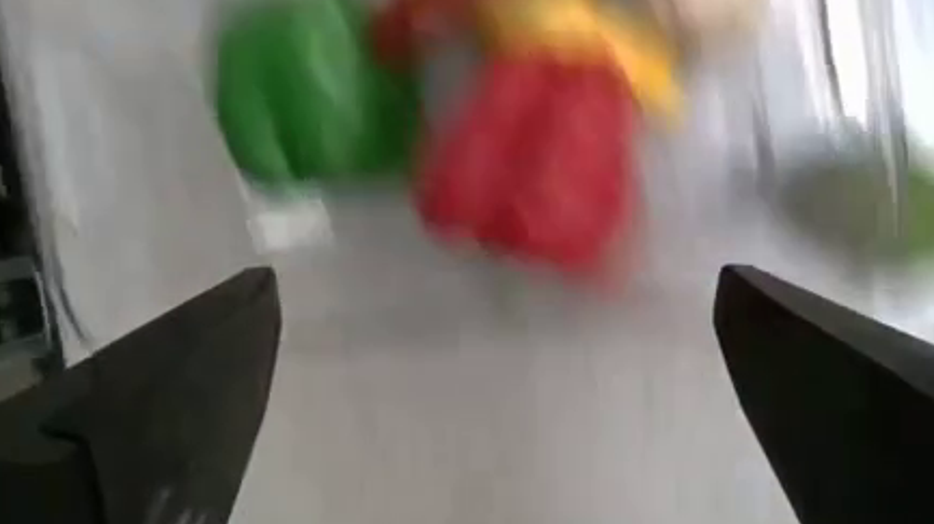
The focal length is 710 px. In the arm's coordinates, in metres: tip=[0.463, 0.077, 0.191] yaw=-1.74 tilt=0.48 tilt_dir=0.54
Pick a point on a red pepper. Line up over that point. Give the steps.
Red pepper: at (533, 167)
Spot straight below the gripper: (578, 244)
Offset right in the image ~ -0.012 m
Offset up in the image ~ 0.022 m
Image right, in the arm's axes = (cos(yaw), sin(yaw)) = (cos(-1.74), sin(-1.74)) = (-0.168, -0.986)
Image up, in the arm's axes = (-sin(yaw), cos(yaw)) = (0.986, -0.168)
Move = offset right * image right + offset up * image up = -0.012 * (-0.168, -0.986) + 0.022 * (0.986, -0.168) = (0.024, 0.008) m
New position = tip + move = (0.463, 0.077) + (0.024, 0.008) = (0.487, 0.085) m
Length of the move = sqrt(0.024**2 + 0.008**2) = 0.025 m
Lined up already (within 0.02 m)? 0.025 >= 0.02, so no
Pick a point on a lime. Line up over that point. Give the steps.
Lime: at (868, 199)
Spot straight below the gripper: (578, 244)
Offset right in the image ~ 0.093 m
Offset up in the image ~ 0.012 m
Image right, in the arm's axes = (cos(yaw), sin(yaw)) = (cos(-1.74), sin(-1.74)) = (-0.168, -0.986)
Image up, in the arm's axes = (-sin(yaw), cos(yaw)) = (0.986, -0.168)
Move = offset right * image right + offset up * image up = 0.093 * (-0.168, -0.986) + 0.012 * (0.986, -0.168) = (-0.004, -0.094) m
New position = tip + move = (0.463, 0.077) + (-0.004, -0.094) = (0.459, -0.017) m
Length of the move = sqrt((-0.004)**2 + (-0.094)**2) = 0.094 m
Lined up already (within 0.02 m)? 0.094 >= 0.02, so no
